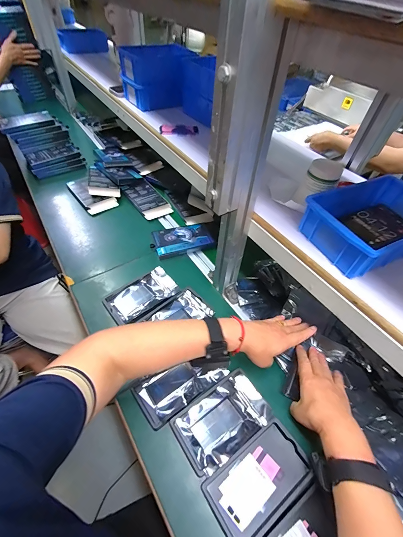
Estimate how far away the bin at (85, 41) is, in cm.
106.9
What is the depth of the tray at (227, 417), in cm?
43.9
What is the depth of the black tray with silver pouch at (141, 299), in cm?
59.3
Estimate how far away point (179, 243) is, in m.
0.696
